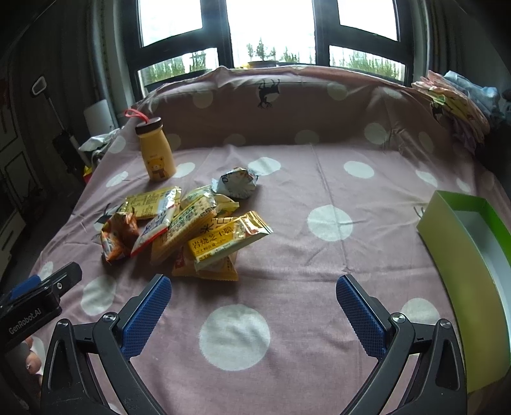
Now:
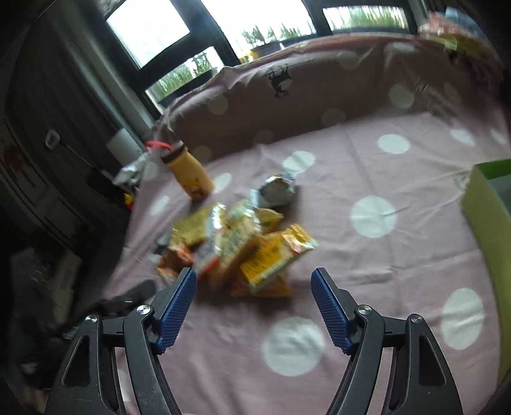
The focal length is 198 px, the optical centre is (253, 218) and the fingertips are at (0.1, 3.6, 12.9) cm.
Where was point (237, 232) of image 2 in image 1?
[193, 208]
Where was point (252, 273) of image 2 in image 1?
[200, 249]
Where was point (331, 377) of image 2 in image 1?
[278, 376]
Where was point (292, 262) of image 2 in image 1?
[242, 247]
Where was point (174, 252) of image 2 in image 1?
[121, 217]
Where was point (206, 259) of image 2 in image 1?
[153, 229]
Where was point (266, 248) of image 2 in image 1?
[219, 228]
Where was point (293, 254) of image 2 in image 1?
[246, 235]
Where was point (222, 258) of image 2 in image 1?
[170, 231]
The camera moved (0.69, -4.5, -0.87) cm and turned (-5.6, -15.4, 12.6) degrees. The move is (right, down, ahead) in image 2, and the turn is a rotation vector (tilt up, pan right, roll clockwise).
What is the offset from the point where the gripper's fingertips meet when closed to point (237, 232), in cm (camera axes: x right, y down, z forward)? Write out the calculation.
In image 1: (193, 208)
Lens distortion: small
Without the rotation = (193, 208) rotated by (5.6, 15.4, -12.6) degrees = (245, 197)
Parallax in y = 197 − 232 = -35 px
Pixels from centre = 197 − 218 = -21 px
Depth = (focal length × move down − pixels from centre × move ahead) ÷ parallax = (198 × (-4.5) − (-21) × (-0.87)) ÷ (-35) = (-891 − 18.27) ÷ (-35) = -909.27 ÷ (-35) = 26.0 cm
Right of the camera = (x − centre x) × depth ÷ focal length = (237 − 253) × 26.0 ÷ 198 = -2.1 cm
Down from the camera = (y − centre y) × depth ÷ focal length = (232 − 218) × 26.0 ÷ 198 = 1.8 cm
Offset = (right, down, depth) − fingertips = (-2.1, 1.8, 26.0) − (0.1, 3.6, 12.9) = (-2.2, -1.8, 13.1) cm
Would closing now pinch that exact spot? no
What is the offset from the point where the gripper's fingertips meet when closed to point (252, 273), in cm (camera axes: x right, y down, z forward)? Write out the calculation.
In image 1: (200, 249)
Lens distortion: small
Without the rotation = (200, 249) rotated by (5.6, 15.4, -12.6) degrees = (260, 233)
Parallax in y = 233 − 273 = -40 px
Pixels from centre = 233 − 218 = 15 px
Depth = (focal length × move down − pixels from centre × move ahead) ÷ parallax = (198 × (-4.5) − 15 × (-0.87)) ÷ (-40) = (-891 − (-13.05)) ÷ (-40) = -877.95 ÷ (-40) = 21.9 cm
Right of the camera ≈ -0.2 cm
Down from the camera ≈ 6.3 cm
Offset = (right, down, depth) − fingertips = (-0.2, 6.3, 21.9) − (0.1, 3.6, 12.9) = (-0.3, 2.7, 9.0) cm
Would closing now pinch that exact spot? no
